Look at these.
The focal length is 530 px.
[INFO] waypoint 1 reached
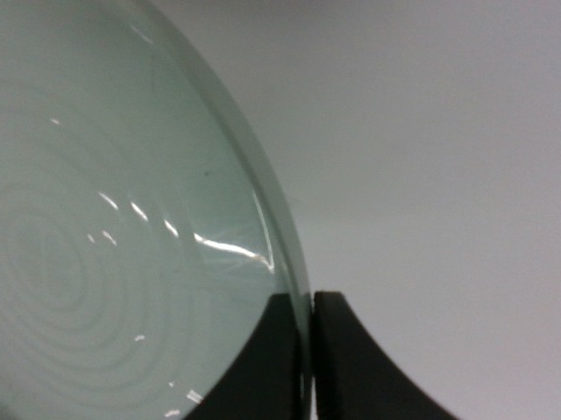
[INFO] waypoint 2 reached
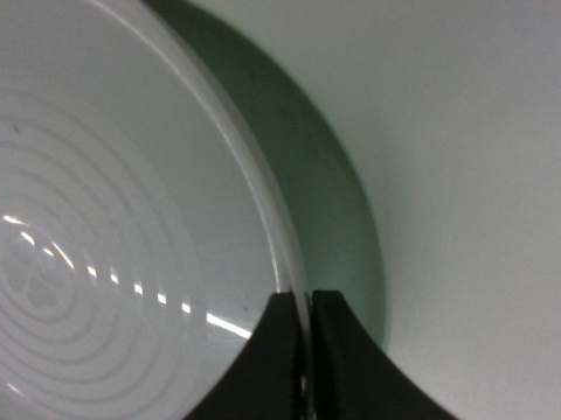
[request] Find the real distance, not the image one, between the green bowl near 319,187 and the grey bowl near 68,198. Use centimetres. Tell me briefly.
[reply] Approximately 8.3 cm.
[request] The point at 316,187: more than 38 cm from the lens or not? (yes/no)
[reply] no
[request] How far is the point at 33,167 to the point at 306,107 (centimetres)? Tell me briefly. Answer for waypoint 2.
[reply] 9.2 cm
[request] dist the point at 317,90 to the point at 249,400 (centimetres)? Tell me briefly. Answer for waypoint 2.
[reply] Around 10.1 cm, point to point.
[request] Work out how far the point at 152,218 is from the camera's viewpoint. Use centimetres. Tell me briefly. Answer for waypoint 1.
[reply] Estimated at 13.9 cm.
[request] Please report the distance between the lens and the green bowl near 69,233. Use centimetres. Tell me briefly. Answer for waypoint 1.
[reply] 14.6 cm, roughly.
